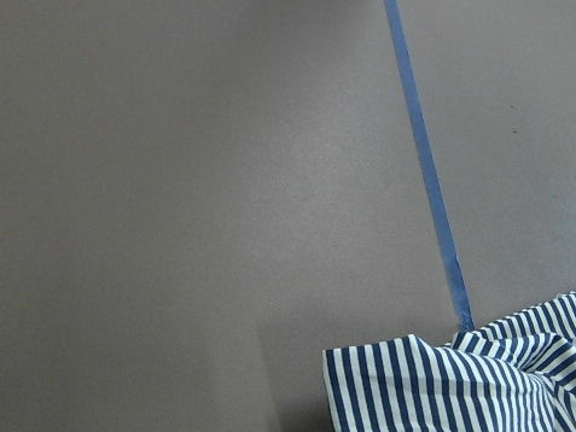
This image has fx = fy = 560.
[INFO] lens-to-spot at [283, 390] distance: 25.5 cm.
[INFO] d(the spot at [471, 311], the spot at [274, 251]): 11.3 cm.
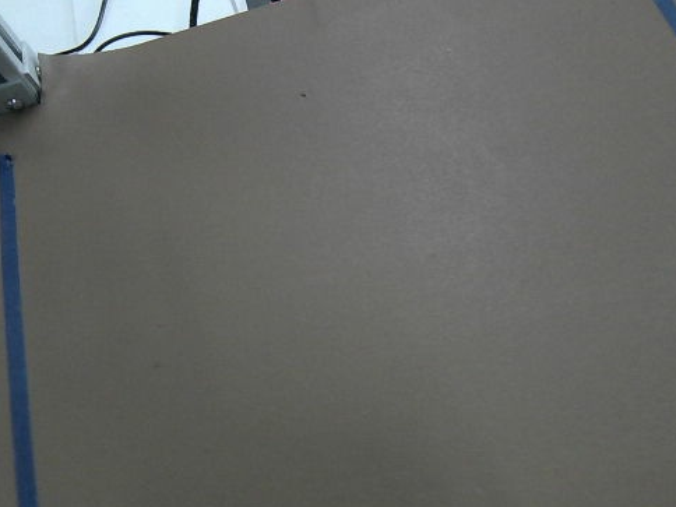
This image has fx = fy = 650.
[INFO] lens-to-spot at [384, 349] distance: 31.5 cm.
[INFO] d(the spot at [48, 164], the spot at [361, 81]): 19.4 cm.
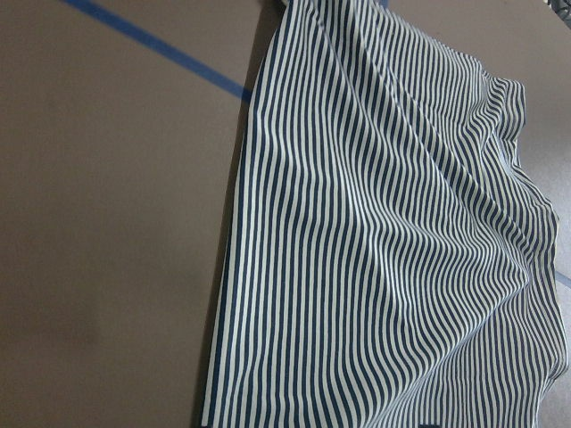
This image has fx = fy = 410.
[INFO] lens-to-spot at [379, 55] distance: 34.6 cm.
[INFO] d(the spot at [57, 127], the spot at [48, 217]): 4.8 cm.
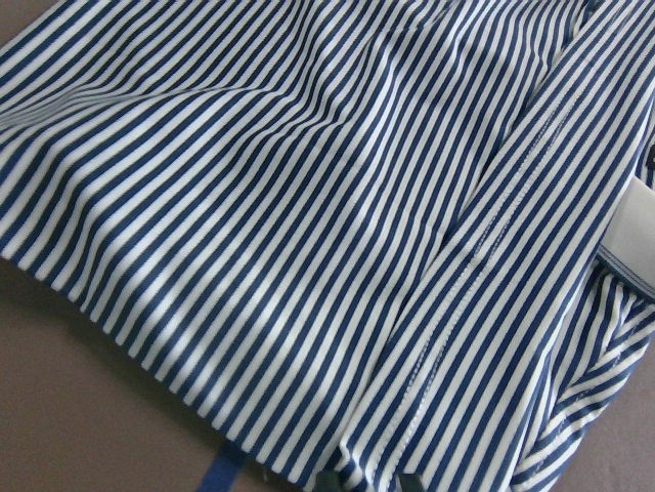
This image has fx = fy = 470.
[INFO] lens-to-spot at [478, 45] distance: 25.9 cm.
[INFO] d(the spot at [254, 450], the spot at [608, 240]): 18.3 cm.
